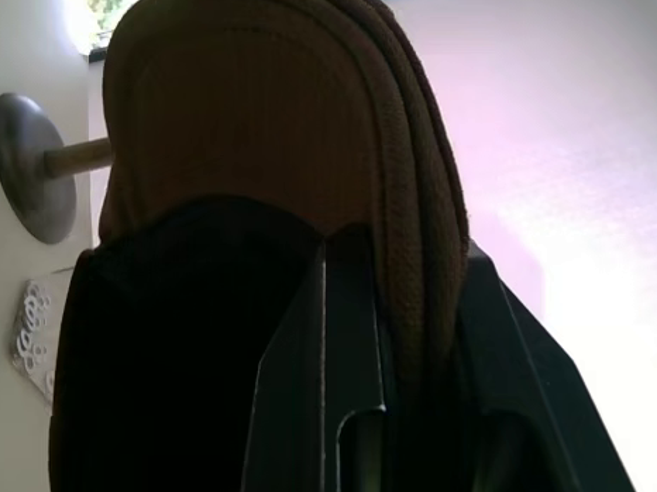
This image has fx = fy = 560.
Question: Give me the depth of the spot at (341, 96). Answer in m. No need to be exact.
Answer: 0.09 metres.

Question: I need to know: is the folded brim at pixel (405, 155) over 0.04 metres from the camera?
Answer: Yes.

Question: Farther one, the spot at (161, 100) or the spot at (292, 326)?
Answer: The spot at (161, 100).

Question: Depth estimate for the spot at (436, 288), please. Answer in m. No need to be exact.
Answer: 0.07 metres.

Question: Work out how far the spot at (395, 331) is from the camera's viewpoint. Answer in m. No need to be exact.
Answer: 0.07 metres.

